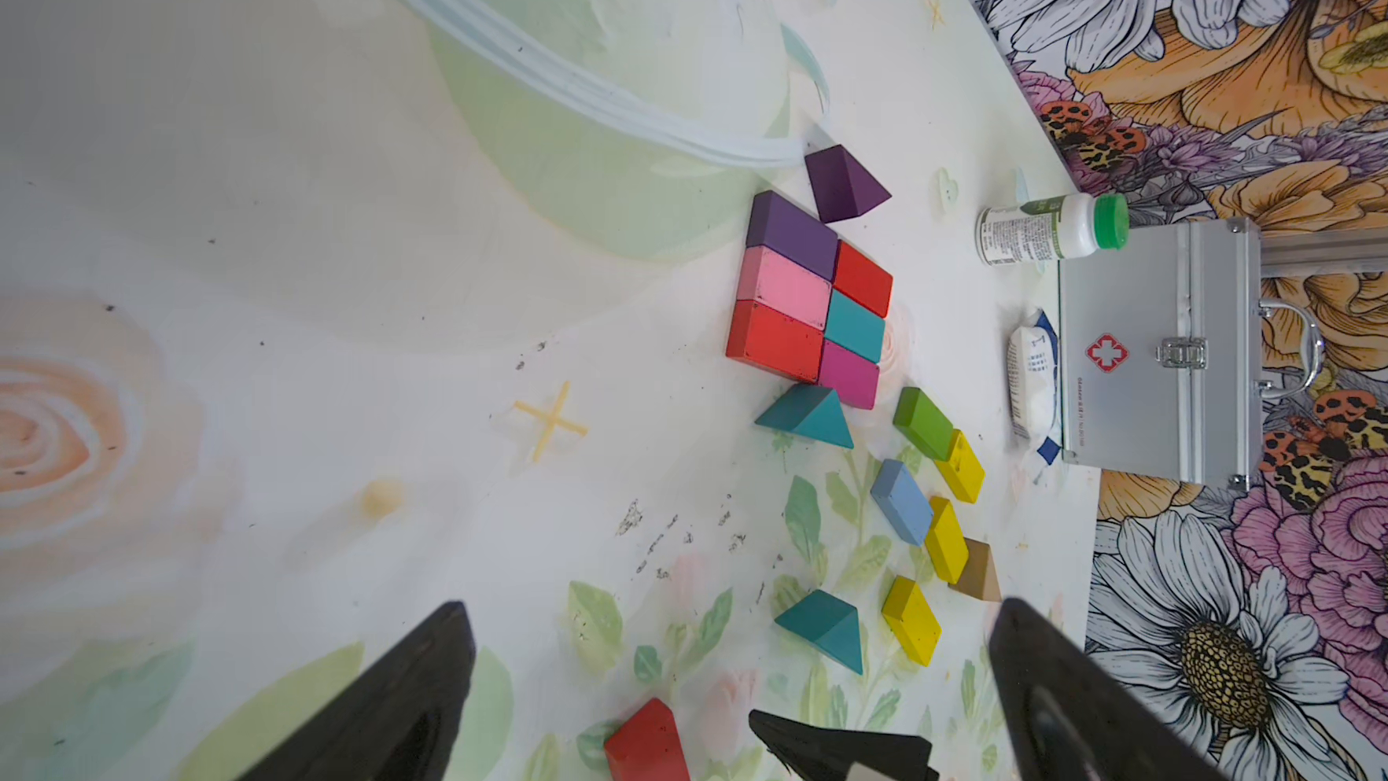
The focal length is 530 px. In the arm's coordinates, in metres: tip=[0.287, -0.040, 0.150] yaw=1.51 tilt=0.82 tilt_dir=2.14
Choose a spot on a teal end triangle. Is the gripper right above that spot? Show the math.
Teal end triangle: pixel (804, 413)
Where the gripper would land: (492, 466)
Offset right in the picture ≈ 0.155 m
Offset up in the picture ≈ 0.004 m
Picture right, in the arm's axes = (cos(yaw), sin(yaw)) = (cos(1.51), sin(1.51)) = (0.061, 0.998)
Picture up, in the arm's axes = (-sin(yaw), cos(yaw)) = (-0.998, 0.061)
Move = offset right * picture right + offset up * picture up = 0.155 * (0.061, 0.998) + 0.004 * (-0.998, 0.061) = (0.005, 0.155) m
Goal = tip + move = (0.287, -0.040) + (0.005, 0.155) = (0.292, 0.115) m
Length of the move = sqrt(0.005^2 + 0.155^2) = 0.155 m
Lined up (within 0.02 m)? 0.155 >= 0.02, so no
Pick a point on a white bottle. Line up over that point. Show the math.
White bottle: pixel (1072, 226)
Where the gripper would land: (492, 466)
Offset right in the picture ≈ 0.421 m
Offset up in the picture ≈ 0.121 m
Picture right, in the arm's axes = (cos(yaw), sin(yaw)) = (cos(1.51), sin(1.51)) = (0.061, 0.998)
Picture up, in the arm's axes = (-sin(yaw), cos(yaw)) = (-0.998, 0.061)
Move = offset right * picture right + offset up * picture up = 0.421 * (0.061, 0.998) + 0.121 * (-0.998, 0.061) = (-0.095, 0.428) m
Goal = tip + move = (0.287, -0.040) + (-0.095, 0.428) = (0.192, 0.388) m
Length of the move = sqrt((-0.095)^2 + 0.428^2) = 0.438 m
Lined up before the move (within 0.02 m)? 0.438 >= 0.02, so no
